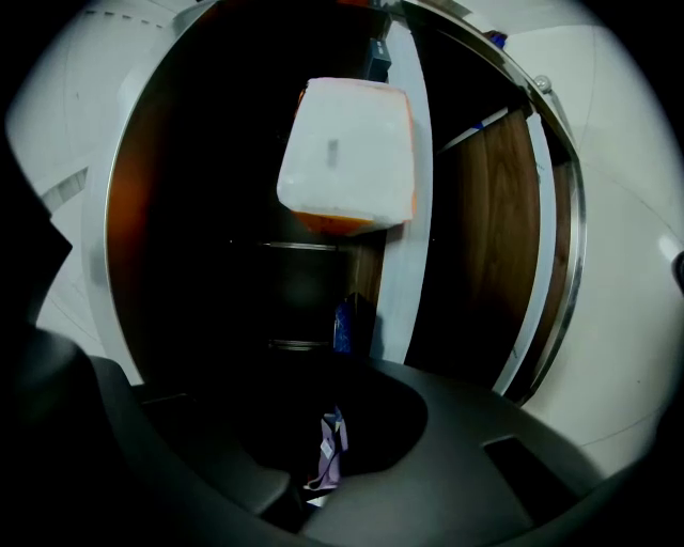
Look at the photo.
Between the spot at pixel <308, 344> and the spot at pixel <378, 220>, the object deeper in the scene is the spot at pixel <308, 344>.
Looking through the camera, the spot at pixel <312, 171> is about 7.2 centimetres away.
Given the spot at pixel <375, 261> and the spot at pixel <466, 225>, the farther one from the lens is the spot at pixel <466, 225>.
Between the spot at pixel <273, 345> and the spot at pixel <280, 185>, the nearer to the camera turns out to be the spot at pixel <280, 185>.
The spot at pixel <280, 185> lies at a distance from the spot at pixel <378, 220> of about 5.4 centimetres.
